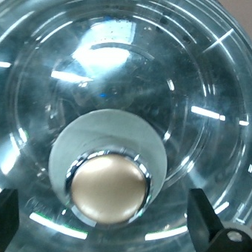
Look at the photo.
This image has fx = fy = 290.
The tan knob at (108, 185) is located 1 in from the end effector's fingertips.
